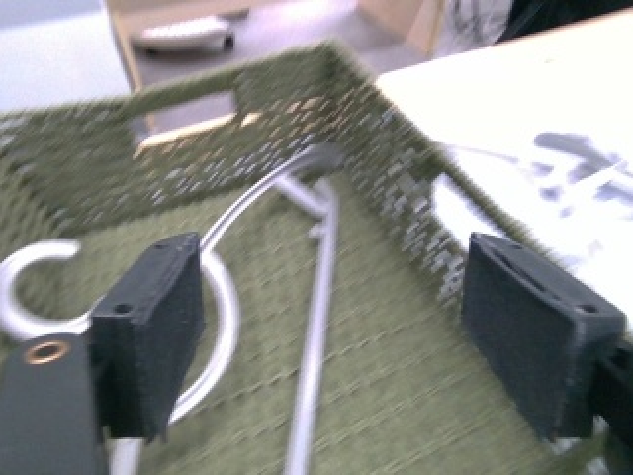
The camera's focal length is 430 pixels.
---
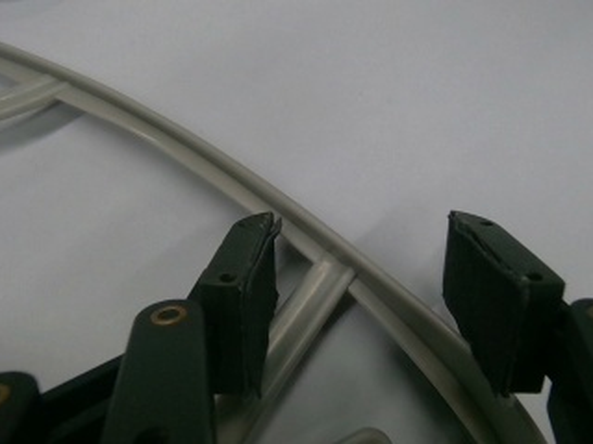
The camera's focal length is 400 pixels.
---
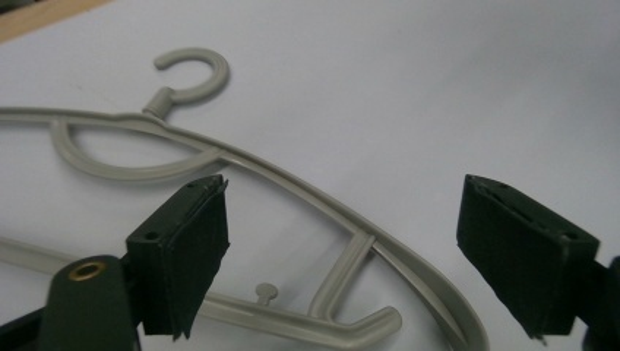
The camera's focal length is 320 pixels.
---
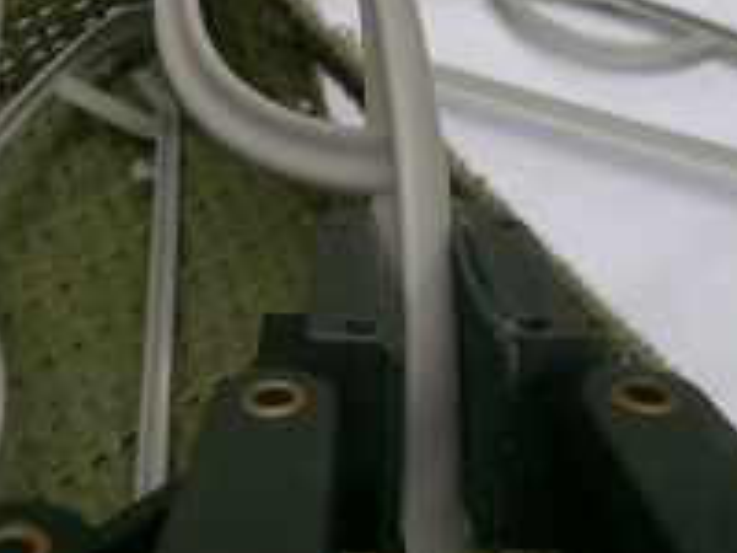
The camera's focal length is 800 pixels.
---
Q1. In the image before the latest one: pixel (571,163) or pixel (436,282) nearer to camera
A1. pixel (436,282)

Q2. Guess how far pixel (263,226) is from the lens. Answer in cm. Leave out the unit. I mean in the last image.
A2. 33.8

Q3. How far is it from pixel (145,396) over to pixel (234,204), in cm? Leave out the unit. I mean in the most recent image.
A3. 9.2

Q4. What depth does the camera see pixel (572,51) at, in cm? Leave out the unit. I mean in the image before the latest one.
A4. 26.4

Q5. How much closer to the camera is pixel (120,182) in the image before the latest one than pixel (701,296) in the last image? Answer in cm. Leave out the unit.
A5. 14.6

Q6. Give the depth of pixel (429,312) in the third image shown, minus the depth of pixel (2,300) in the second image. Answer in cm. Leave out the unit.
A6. 4.3

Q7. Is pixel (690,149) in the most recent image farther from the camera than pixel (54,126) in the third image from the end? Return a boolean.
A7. True

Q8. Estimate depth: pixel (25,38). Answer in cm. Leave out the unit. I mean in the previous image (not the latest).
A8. 27.1

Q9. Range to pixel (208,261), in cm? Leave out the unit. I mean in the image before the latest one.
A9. 8.3

